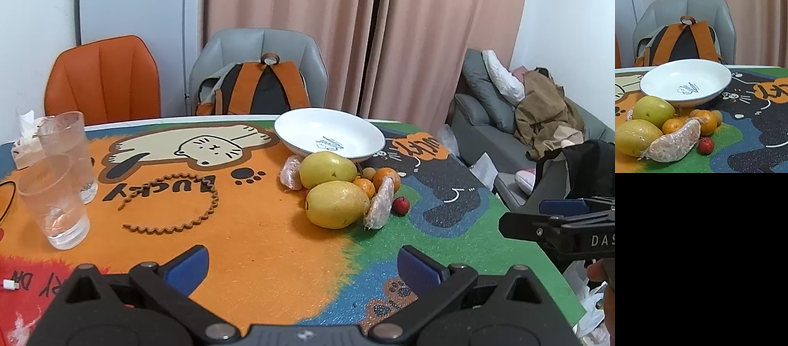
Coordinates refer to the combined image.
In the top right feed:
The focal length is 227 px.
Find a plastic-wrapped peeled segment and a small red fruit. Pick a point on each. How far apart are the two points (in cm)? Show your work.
Plastic-wrapped peeled segment: at (675, 144), depth ~ 34.3 cm
Small red fruit: at (706, 144), depth ~ 35.4 cm
Gap across the image ~ 4.9 cm
Depth gap = 35.4 - 34.3 = 1.1 cm
Distance = sqrt(gap across the image**2 + depth gap**2) = sqrt(4.9**2 + 1.1**2) = 5.0 cm
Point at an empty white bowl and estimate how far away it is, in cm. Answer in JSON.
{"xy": [685, 84], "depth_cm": 55.3}
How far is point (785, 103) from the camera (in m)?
0.448
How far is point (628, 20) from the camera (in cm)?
119.4
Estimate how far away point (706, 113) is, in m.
0.384
